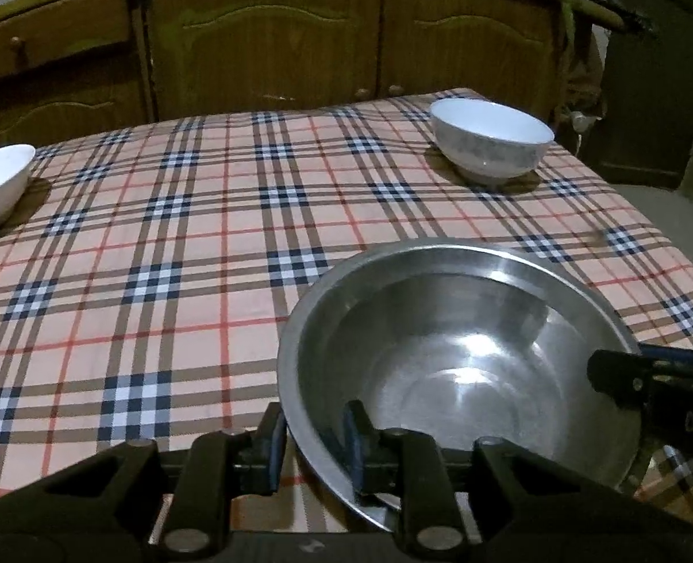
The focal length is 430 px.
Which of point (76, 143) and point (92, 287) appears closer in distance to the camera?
point (92, 287)

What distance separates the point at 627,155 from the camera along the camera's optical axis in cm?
151.6

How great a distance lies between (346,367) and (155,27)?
0.640 meters

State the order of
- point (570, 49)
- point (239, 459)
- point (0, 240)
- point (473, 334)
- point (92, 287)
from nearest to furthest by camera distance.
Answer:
point (239, 459) → point (473, 334) → point (92, 287) → point (0, 240) → point (570, 49)

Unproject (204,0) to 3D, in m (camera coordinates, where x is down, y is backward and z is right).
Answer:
(-0.443, -0.537, -0.209)

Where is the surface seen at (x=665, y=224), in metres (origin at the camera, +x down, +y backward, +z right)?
(-0.261, -1.390, 1.310)

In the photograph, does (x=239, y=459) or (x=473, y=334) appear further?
(x=473, y=334)

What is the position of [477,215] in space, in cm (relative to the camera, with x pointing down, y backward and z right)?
(-5.9, -36.3, 11.5)

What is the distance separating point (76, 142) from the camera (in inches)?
18.69

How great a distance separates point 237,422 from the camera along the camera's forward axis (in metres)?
0.194

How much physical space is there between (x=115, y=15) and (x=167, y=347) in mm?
583

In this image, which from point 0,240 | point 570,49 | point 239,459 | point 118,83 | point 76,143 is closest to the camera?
point 239,459

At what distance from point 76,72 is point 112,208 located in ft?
1.412

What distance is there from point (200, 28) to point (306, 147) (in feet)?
1.107

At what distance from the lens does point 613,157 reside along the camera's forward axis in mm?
1510

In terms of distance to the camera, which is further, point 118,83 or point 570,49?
point 570,49

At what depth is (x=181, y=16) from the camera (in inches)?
21.45

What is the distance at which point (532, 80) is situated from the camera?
2.333 ft

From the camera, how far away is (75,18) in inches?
18.74

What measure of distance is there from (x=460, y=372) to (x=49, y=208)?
1.283 ft

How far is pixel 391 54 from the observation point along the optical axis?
651 mm

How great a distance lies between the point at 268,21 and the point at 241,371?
0.590 meters

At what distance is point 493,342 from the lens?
8.73 inches
